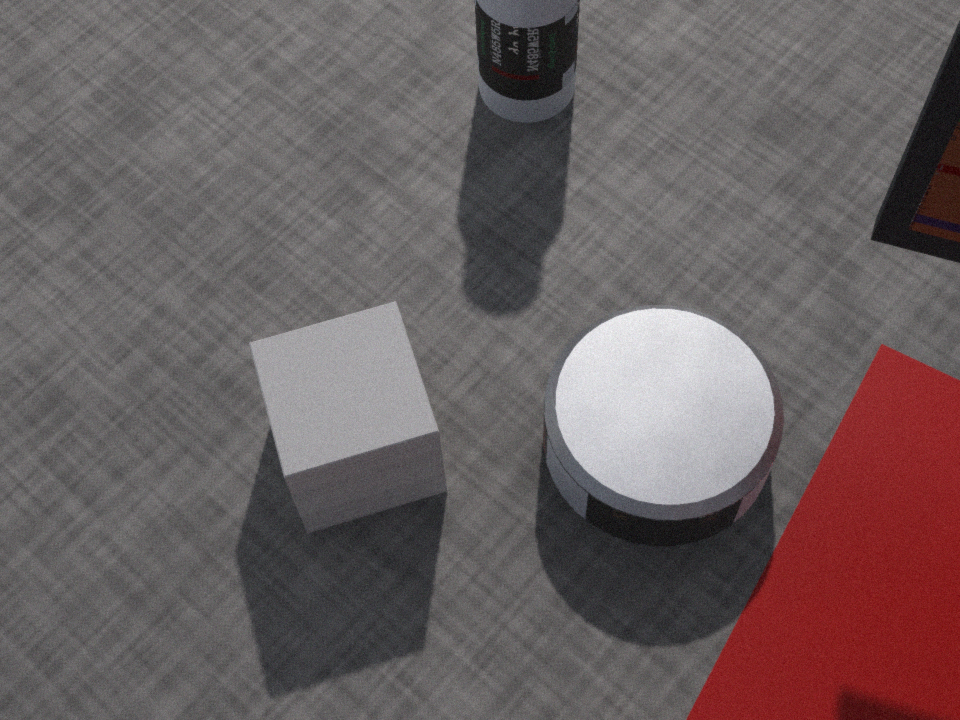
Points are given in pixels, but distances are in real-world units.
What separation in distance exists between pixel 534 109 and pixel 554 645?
0.753 feet

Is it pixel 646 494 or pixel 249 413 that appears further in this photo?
pixel 249 413

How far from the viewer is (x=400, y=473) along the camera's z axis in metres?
0.460

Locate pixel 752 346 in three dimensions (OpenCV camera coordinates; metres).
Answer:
(0.099, -0.005, 0.476)

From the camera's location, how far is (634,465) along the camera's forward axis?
453 millimetres

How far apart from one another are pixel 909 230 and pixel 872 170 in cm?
16.1

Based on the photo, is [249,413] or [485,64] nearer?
[249,413]

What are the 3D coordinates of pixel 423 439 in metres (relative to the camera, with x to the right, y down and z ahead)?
(-0.019, 0.027, 0.442)

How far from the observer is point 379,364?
453mm

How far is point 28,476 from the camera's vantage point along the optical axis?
19.52 inches

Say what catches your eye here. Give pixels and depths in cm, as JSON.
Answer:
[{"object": "block", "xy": [350, 416], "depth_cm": 44.4}]

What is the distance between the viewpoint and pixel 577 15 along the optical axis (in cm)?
52.9

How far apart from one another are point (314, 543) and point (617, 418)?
12.0 cm

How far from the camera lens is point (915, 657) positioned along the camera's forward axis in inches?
17.84

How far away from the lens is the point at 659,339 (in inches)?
18.71

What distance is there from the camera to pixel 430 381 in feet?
1.671

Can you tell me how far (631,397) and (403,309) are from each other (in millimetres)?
109

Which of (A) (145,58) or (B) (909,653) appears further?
(A) (145,58)
